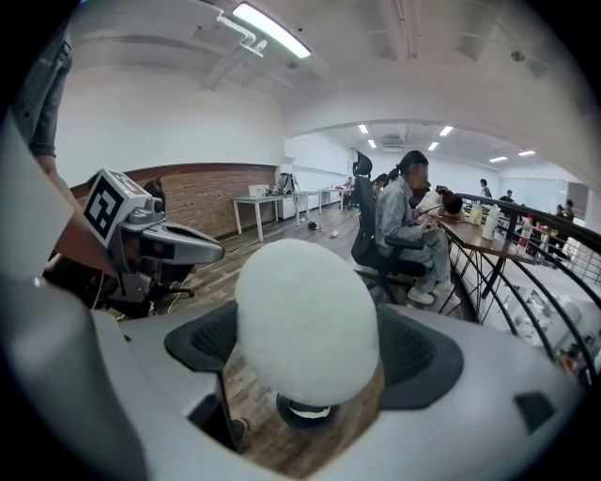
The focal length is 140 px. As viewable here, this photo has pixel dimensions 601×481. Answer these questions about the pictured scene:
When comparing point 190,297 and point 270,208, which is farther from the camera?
point 270,208

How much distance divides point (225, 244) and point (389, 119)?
3503 mm

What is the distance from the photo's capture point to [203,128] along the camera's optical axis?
1.598 metres

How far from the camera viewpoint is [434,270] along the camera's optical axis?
33.48 inches

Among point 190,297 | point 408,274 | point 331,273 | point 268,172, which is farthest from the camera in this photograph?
point 268,172

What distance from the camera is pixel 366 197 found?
892mm

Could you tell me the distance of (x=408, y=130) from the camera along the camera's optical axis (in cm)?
372.5

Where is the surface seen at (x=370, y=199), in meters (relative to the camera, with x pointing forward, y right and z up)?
(0.923, 0.448, 0.263)

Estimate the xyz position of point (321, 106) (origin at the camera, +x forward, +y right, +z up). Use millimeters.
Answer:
(2206, 299, 2603)

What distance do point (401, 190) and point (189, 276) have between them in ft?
7.207

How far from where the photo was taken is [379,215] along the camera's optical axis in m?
0.876

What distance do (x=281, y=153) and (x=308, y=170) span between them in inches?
50.89

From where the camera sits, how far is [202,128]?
1.587 metres

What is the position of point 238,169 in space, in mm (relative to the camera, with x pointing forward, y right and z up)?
(2393, -1311, 1294)

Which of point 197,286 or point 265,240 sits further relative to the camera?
point 265,240

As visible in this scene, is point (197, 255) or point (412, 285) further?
point (412, 285)

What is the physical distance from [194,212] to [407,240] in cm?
272.6

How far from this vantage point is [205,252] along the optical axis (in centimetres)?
15.0

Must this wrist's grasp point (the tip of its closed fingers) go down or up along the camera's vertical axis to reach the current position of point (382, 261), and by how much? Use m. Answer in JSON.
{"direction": "down", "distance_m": 0.120}

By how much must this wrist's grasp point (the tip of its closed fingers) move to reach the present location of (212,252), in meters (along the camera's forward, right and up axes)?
(0.050, -0.110, 0.034)

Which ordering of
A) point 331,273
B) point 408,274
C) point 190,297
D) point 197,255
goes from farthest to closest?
point 190,297, point 408,274, point 197,255, point 331,273

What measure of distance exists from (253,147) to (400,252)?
2.986 m

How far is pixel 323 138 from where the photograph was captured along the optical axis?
4.322 m

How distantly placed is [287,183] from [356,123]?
1730mm

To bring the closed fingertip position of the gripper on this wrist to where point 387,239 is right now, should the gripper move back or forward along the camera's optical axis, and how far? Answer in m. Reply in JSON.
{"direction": "forward", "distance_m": 0.702}

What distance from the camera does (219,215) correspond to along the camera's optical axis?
2.297 m

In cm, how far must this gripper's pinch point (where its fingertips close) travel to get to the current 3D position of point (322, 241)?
226.6
